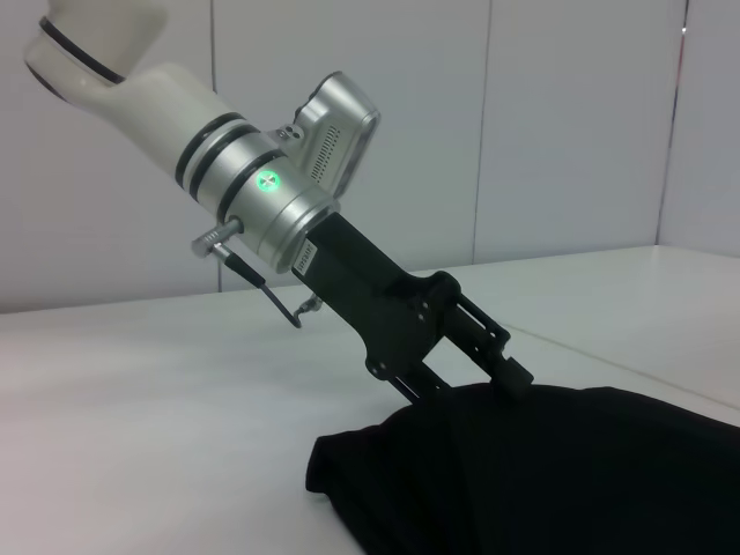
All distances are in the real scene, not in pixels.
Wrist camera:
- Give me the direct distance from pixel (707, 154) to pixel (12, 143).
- 1.022m
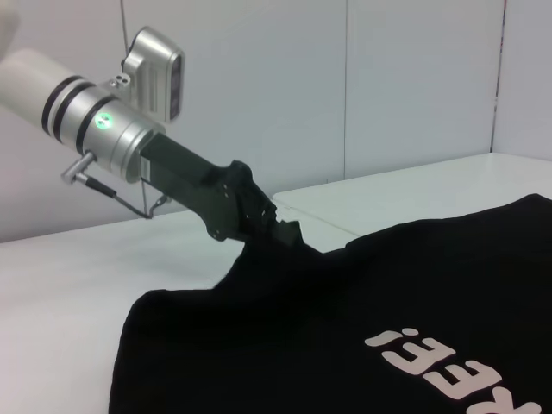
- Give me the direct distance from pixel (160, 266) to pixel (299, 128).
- 0.429m
